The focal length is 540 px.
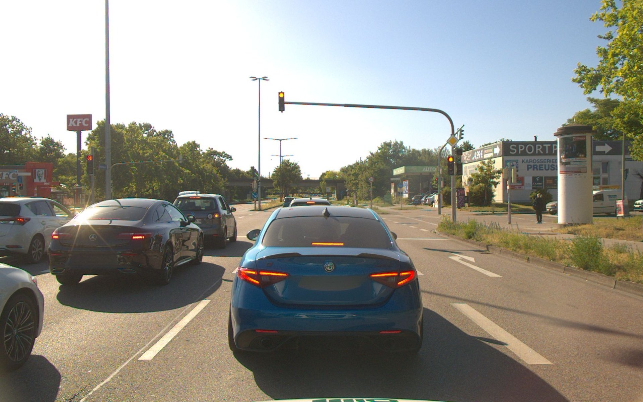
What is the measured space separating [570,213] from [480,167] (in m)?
31.1

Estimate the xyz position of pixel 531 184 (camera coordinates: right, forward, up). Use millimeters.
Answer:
(21151, 55694, 1358)

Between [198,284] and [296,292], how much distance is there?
5.42 m

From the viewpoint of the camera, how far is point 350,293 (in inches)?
180

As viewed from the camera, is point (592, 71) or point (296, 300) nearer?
point (296, 300)

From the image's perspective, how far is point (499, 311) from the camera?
25.0 ft

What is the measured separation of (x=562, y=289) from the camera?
9613 millimetres

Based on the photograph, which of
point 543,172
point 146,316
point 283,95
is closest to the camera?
point 146,316

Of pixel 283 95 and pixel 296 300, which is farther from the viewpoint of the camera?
pixel 283 95

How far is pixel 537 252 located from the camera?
14024 mm

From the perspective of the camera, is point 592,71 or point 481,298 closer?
point 481,298

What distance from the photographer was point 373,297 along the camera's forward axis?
15.2ft

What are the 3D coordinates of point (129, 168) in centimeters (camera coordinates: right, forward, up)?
(-2575, 7061, 366)

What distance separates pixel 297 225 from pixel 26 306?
8.32 ft

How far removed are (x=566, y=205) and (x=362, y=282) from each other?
20555 millimetres

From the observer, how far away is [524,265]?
13029mm

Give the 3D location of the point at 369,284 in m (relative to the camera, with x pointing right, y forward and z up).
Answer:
(0.37, 4.63, -0.71)

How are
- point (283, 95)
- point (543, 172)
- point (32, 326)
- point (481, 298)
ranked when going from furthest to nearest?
point (543, 172), point (283, 95), point (481, 298), point (32, 326)

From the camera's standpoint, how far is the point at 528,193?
5562 centimetres

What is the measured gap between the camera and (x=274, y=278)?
4614 mm

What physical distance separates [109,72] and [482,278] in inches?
834

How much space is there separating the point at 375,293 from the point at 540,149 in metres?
55.5

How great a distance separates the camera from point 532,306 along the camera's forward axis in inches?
315
